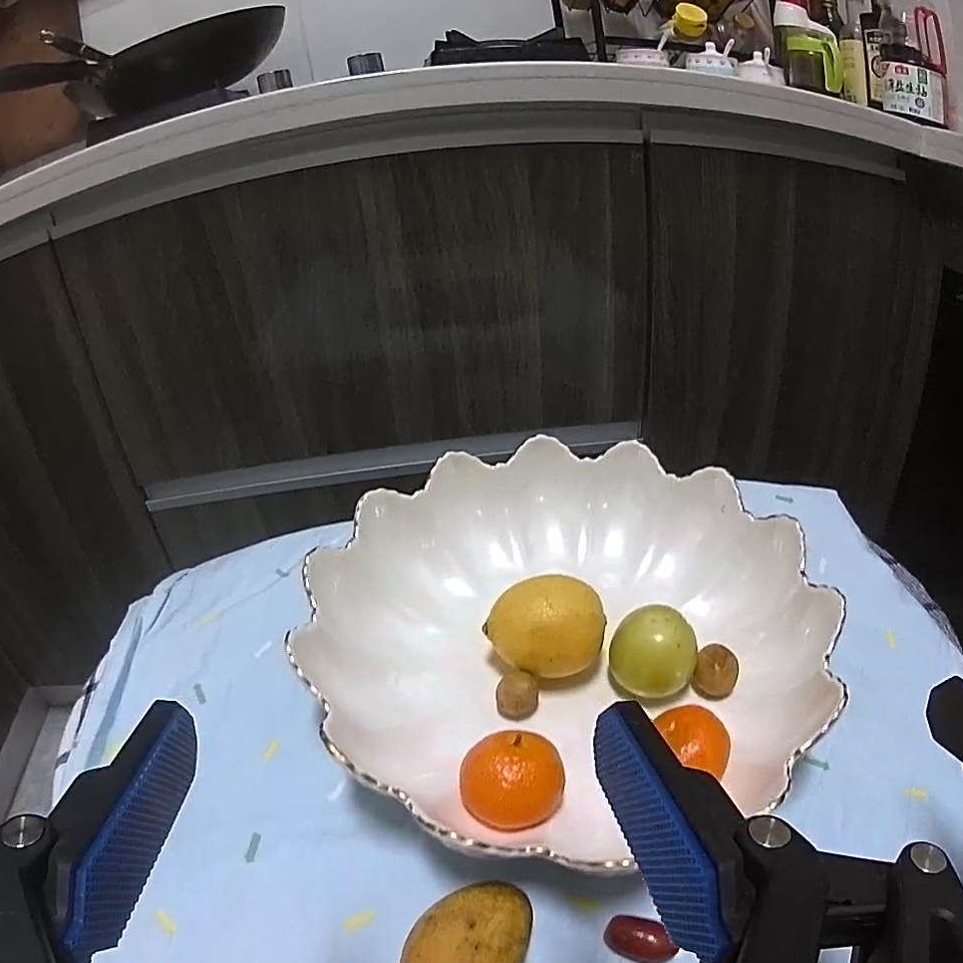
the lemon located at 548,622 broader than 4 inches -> no
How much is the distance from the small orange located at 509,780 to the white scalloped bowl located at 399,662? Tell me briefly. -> ~5 inches
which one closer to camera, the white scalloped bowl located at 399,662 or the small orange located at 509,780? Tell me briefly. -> Looks like the small orange.
